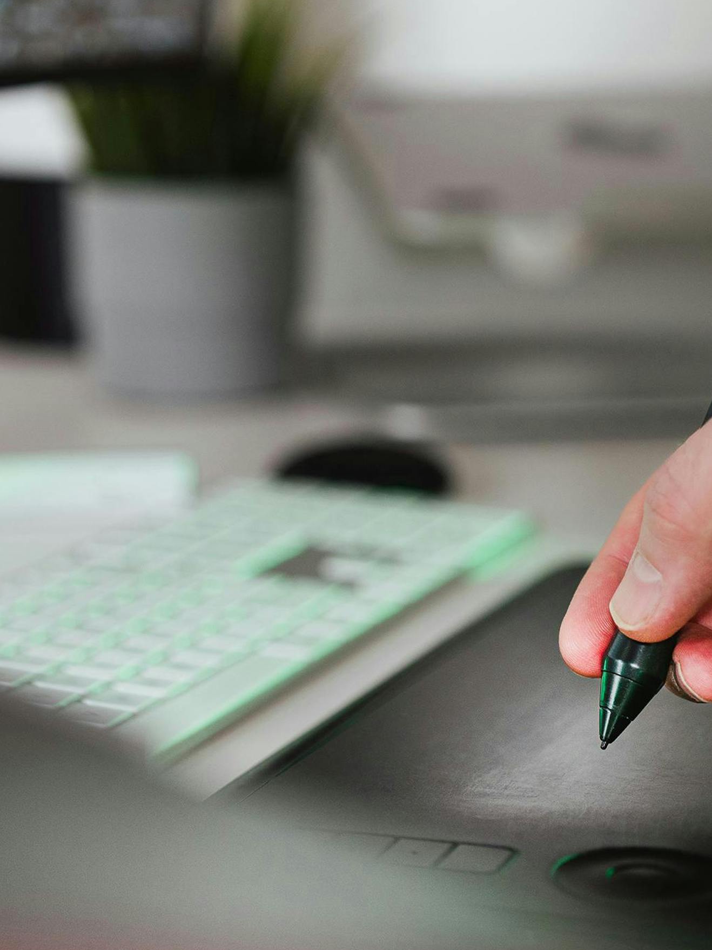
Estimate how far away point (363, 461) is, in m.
0.692
